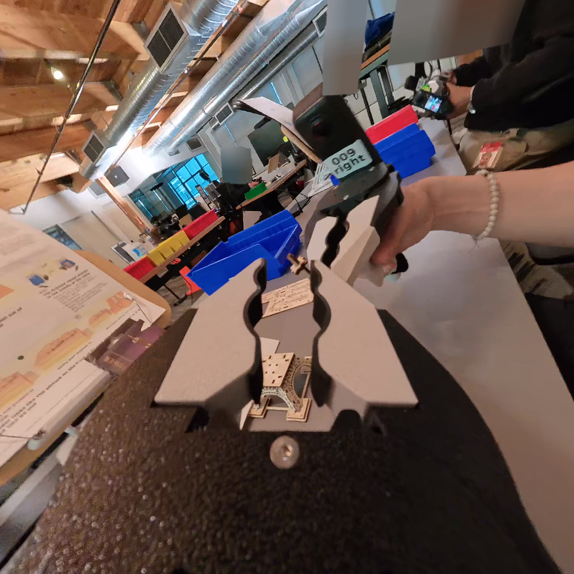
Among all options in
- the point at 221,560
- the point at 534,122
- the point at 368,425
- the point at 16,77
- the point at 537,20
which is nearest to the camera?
the point at 221,560

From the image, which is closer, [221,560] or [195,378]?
[221,560]

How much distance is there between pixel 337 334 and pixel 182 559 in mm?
63

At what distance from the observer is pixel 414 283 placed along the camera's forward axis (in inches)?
13.29

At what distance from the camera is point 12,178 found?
474.8 cm

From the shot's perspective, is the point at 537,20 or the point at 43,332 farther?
the point at 537,20

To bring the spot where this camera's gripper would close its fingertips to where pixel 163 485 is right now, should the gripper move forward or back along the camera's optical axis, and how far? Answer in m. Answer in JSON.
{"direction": "back", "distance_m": 0.108}

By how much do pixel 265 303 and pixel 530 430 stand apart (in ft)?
1.380

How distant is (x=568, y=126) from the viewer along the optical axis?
0.731 m

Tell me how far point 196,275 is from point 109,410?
0.642 meters

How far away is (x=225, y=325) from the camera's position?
87 millimetres

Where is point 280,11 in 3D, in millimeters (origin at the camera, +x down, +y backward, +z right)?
(-4813, -4212, -107)

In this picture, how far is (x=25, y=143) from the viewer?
420.4cm

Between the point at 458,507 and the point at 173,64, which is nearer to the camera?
the point at 458,507

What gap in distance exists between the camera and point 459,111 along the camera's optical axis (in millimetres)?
800

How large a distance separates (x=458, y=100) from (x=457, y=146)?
25.4 centimetres

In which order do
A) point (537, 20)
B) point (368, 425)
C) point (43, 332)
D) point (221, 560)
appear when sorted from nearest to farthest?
point (221, 560), point (368, 425), point (43, 332), point (537, 20)

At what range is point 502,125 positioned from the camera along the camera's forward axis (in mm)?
784

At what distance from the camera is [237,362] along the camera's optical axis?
7.4 centimetres

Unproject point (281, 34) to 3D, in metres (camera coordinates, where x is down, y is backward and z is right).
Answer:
(-4.994, -4.758, -0.103)

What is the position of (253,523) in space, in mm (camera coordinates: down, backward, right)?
(40, -41, -6)

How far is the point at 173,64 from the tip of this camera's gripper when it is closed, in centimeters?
450.5

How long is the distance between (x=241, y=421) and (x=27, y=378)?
0.322 metres

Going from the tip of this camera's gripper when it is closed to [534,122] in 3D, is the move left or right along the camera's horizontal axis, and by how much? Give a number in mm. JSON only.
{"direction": "right", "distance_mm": 756}

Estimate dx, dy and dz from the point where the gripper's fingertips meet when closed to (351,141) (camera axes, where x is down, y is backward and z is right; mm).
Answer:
(-119, -67, 59)

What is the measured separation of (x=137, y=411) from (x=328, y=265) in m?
0.156

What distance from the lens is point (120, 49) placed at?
332.6 centimetres
